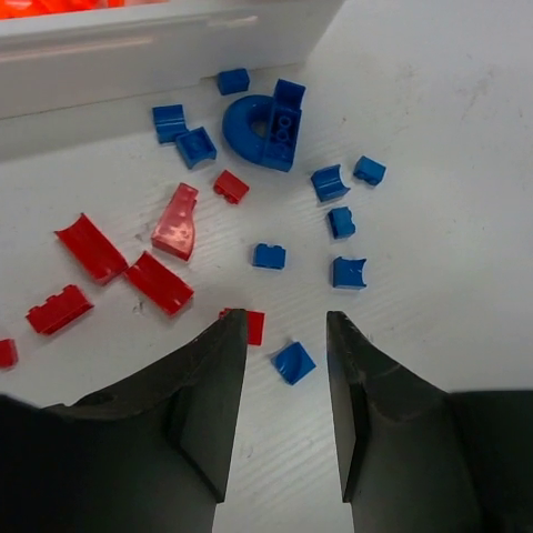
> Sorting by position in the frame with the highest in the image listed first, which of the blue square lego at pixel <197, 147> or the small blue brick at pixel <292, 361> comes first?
The blue square lego
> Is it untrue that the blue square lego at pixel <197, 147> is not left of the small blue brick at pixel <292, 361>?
Yes
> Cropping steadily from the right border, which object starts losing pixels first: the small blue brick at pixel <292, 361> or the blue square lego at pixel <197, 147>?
The small blue brick
